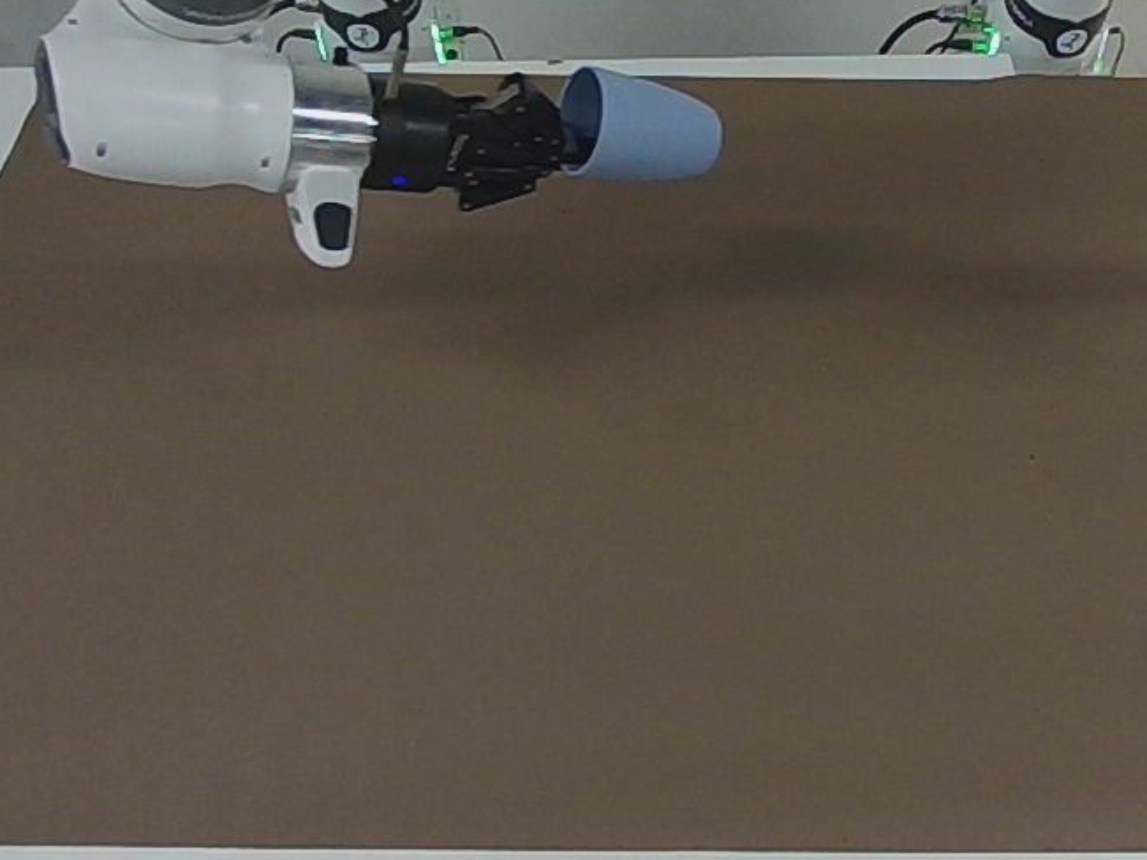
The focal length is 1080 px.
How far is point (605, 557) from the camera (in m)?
0.91
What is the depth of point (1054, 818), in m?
0.79
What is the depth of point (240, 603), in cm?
87.9
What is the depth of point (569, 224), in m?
1.11
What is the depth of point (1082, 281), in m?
1.07
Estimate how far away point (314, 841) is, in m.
0.78
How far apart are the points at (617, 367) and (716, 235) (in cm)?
18.4
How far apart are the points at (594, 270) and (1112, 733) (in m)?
0.61
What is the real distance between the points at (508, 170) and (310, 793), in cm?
48.0
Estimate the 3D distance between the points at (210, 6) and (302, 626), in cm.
50.9
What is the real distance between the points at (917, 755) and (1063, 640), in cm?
15.6
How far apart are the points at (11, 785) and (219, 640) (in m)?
0.16
